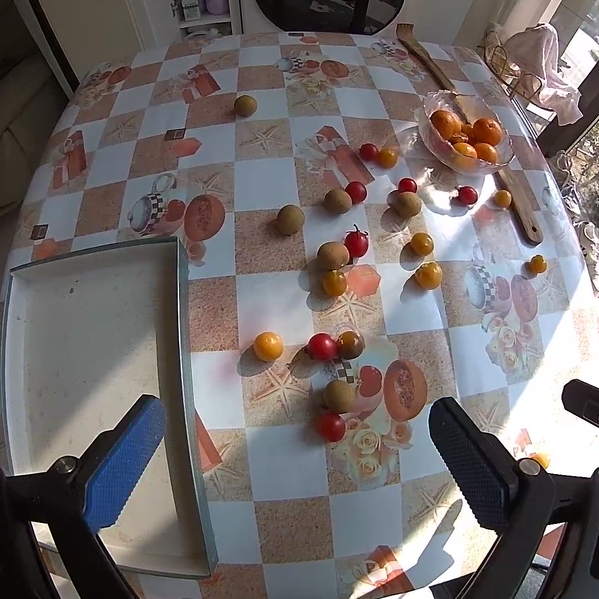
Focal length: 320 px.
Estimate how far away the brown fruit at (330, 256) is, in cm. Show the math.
Real size: about 2.8 cm
Endpoints: (316, 256), (349, 256)
Size in pixels = 349 - 316 = 33 px
Distance from the camera = focal length * real size / size in pixels = 320 * 2.8 / 33 = 27.2 cm
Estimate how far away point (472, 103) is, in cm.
30.4
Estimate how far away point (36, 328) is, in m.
0.25
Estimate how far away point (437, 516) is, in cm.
22.4
